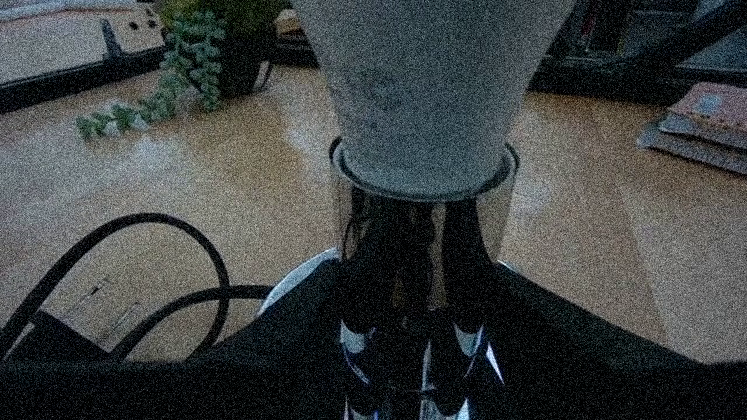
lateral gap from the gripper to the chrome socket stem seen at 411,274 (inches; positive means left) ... 0.1
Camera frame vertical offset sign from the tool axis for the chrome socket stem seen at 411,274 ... up
